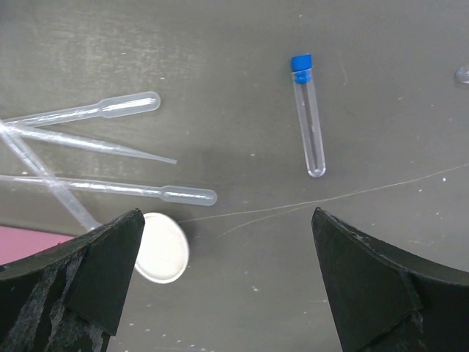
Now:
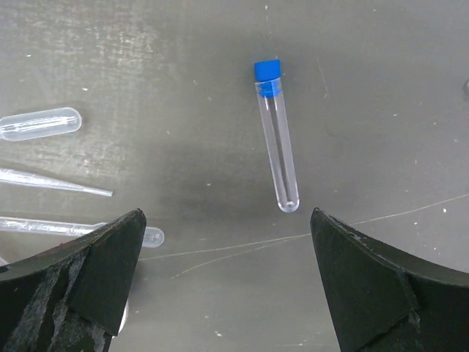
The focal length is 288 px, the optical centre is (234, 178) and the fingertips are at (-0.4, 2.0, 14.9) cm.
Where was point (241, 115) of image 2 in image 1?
[280, 98]
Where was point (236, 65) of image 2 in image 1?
[277, 59]
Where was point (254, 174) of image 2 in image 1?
[289, 146]
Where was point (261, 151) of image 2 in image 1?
[295, 127]
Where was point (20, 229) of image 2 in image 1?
[103, 190]
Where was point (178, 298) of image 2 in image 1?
[223, 254]
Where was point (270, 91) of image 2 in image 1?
[304, 78]
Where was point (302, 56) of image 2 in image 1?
[327, 52]
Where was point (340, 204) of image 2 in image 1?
[357, 173]
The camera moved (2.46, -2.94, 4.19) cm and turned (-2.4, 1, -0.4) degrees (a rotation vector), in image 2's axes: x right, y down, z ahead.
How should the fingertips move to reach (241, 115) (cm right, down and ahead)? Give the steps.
Same point in image 1: (280, 98)
Lens distortion: small
Without the rotation = (280, 98) rotated by (2.4, -1, 0.4) degrees = (276, 85)
Shift in x = 276 - 241 = 35 px
Pixels from centre = 276 - 234 = 42 px
Depth = (focal length × move right - pixels from centre × move ahead) / shift = (288 × 2.46 - 42 × 4.19) / 35 = (708.48 - 175.98) / 35 = 532.5 / 35 = 15.2 cm
Right of the camera = (x - centre x) × depth / focal length = (241 - 234) × 15.2 / 288 = 0.4 cm
Down from the camera = (y - centre y) × depth / focal length = (115 - 178) × 15.2 / 288 = -3.3 cm
From the fingertips = (right, down, depth) - fingertips = (0.4, -3.3, 15.2) - (-0.4, 2.0, 14.9) = (0.8, -5.3, 0.3) cm
Would closing now pinch that exact spot? no
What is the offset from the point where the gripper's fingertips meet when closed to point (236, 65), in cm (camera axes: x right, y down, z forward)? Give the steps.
Same point in image 1: (277, 59)
Lens distortion: small
Without the rotation = (277, 59) rotated by (2.4, -1, 0.4) degrees = (274, 45)
Shift in x = 274 - 236 = 38 px
Pixels from centre = 274 - 234 = 40 px
Depth = (focal length × move right - pixels from centre × move ahead) / shift = (288 × 2.46 - 40 × 4.19) / 38 = (708.48 - 167.6) / 38 = 540.88 / 38 = 14.2 cm
Right of the camera = (x - centre x) × depth / focal length = (236 - 234) × 14.2 / 288 = 0.1 cm
Down from the camera = (y - centre y) × depth / focal length = (65 - 178) × 14.2 / 288 = -5.6 cm
From the fingertips = (right, down, depth) - fingertips = (0.1, -5.6, 14.2) - (-0.4, 2.0, 14.9) = (0.5, -7.6, -0.7) cm
Would closing now pinch that exact spot? no
